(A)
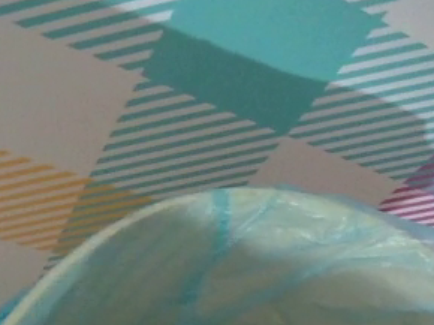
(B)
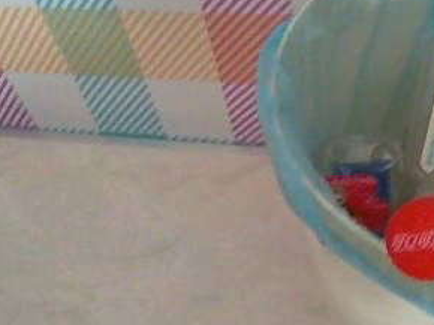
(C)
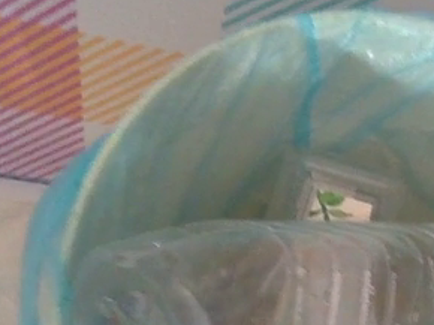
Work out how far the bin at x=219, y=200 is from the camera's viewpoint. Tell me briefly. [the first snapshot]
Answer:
22.1 cm.
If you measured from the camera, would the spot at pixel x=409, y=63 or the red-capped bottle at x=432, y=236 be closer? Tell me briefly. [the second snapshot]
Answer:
The red-capped bottle at x=432, y=236.
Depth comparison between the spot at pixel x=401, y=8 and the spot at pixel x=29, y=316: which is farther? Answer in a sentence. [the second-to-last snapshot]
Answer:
The spot at pixel x=29, y=316 is deeper.
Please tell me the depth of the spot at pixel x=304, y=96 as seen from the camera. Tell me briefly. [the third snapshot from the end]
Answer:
31.9 cm.
